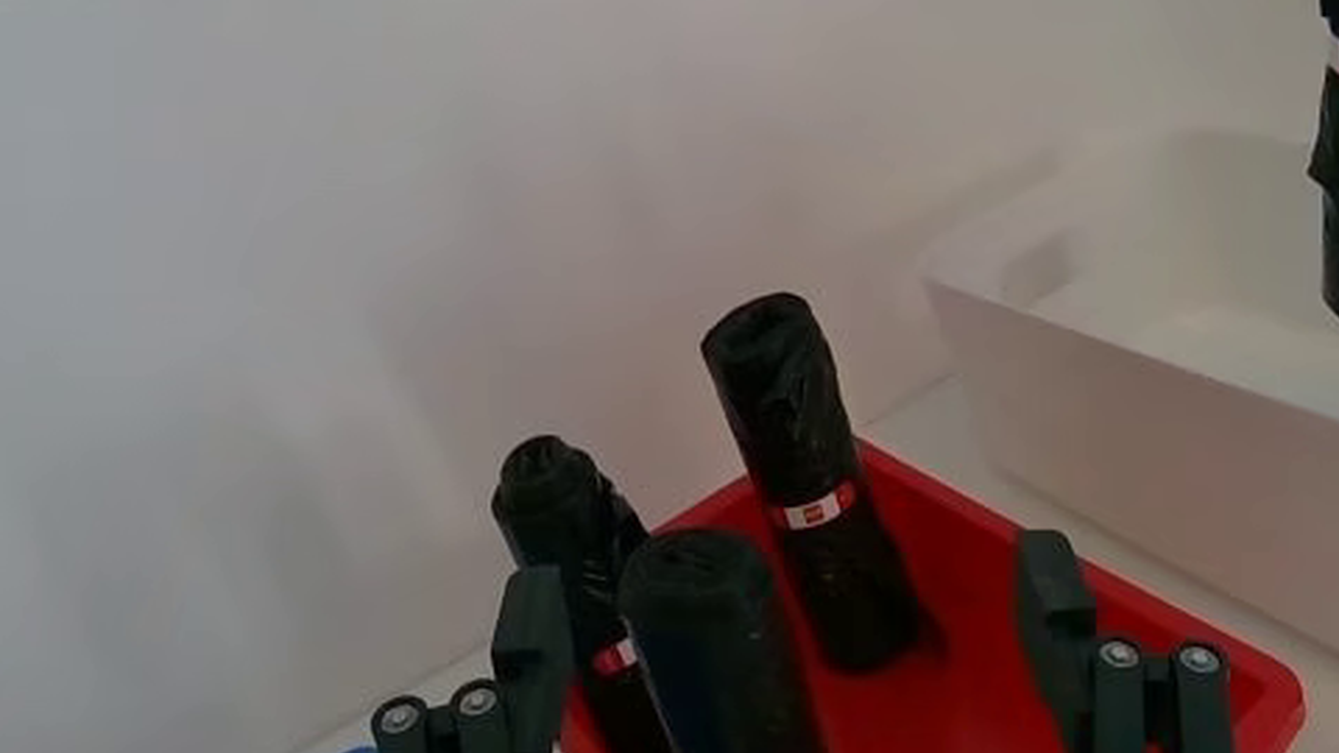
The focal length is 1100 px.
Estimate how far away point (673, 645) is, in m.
0.27
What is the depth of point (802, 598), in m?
0.44
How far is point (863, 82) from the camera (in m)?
0.59
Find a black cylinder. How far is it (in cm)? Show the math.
Position in the image: (704, 614)
Edge pixels: (657, 702), (796, 653)
Size in the image = √((796 − 657)² + (702 − 653)²) = 147 px
Actual size ≈ 3.7 cm
Depth = focal length × actual size / size in the image = 1100 × 3.7 / 147 = 27.7 cm
